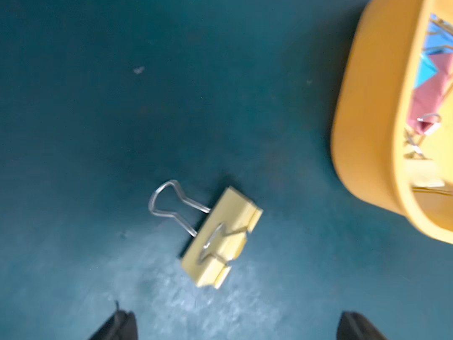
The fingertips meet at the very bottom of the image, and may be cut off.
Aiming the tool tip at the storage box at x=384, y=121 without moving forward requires 7.1cm to the right and 4.5cm up.
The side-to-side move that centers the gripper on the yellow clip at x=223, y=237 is 0.8cm to the left.
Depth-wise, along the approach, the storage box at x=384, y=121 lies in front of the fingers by 6.9cm.
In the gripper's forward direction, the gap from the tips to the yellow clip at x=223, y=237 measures 6.3cm.
